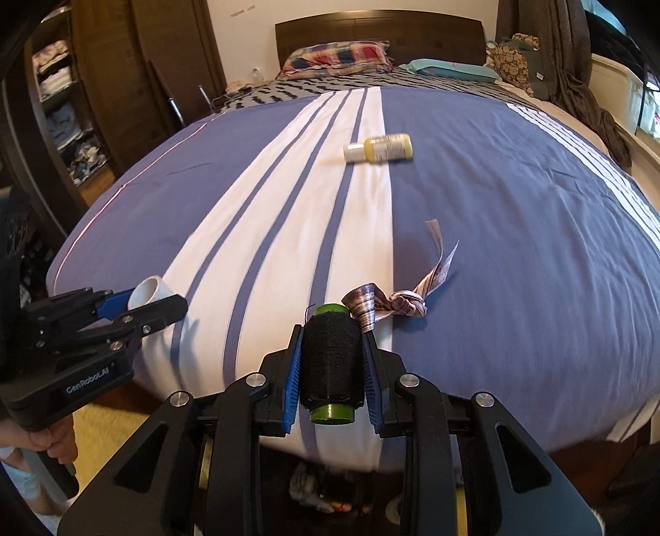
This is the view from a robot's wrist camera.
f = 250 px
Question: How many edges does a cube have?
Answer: A cube has twelve edges.

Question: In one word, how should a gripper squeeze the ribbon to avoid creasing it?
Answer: Gently

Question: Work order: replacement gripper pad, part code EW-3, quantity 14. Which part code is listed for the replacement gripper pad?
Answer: The part code listed is EW-3.

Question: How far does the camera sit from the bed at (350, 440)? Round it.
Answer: I'd say 11 cm.

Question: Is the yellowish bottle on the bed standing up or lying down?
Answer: The bottle is lying on its side.

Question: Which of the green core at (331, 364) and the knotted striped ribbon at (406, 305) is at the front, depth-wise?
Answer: The green core is in front.

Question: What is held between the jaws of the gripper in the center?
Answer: A spool of black thread

